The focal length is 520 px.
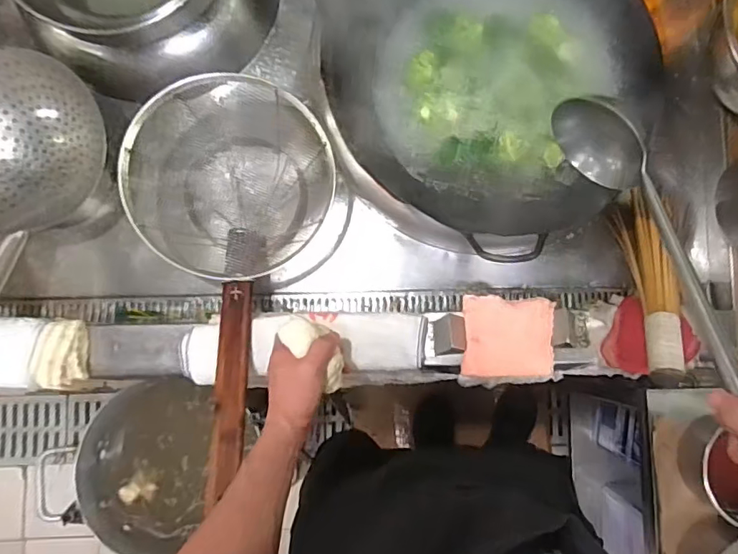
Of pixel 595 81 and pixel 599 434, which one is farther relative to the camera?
pixel 599 434

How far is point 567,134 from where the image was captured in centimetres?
62.6

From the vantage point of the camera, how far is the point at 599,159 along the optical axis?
0.632 metres

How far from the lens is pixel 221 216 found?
88.8cm

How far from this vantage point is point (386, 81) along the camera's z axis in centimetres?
76.1

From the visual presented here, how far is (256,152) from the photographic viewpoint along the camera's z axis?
2.848ft

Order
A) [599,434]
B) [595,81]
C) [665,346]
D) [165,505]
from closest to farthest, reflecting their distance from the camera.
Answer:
[665,346], [595,81], [165,505], [599,434]

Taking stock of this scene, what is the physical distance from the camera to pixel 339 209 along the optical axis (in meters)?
0.873

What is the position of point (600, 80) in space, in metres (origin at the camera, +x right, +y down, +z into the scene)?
(0.333, -0.279, 0.707)

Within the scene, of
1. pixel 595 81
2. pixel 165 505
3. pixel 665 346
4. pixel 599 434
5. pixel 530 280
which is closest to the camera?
pixel 665 346

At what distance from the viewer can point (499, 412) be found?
1.440 metres

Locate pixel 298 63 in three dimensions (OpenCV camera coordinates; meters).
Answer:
(-0.103, -0.344, 0.897)

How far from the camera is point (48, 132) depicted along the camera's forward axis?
0.896m

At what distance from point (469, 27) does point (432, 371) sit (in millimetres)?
491

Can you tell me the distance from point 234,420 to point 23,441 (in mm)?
1276

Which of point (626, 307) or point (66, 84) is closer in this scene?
point (626, 307)

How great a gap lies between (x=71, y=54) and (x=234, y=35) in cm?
25.0

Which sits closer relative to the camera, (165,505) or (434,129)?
(434,129)

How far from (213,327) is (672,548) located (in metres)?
0.753

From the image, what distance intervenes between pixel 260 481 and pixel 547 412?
42.22 inches

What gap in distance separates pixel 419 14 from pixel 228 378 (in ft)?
1.865

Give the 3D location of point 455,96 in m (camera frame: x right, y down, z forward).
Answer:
(0.128, -0.253, 0.737)

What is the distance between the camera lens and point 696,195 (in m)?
0.789
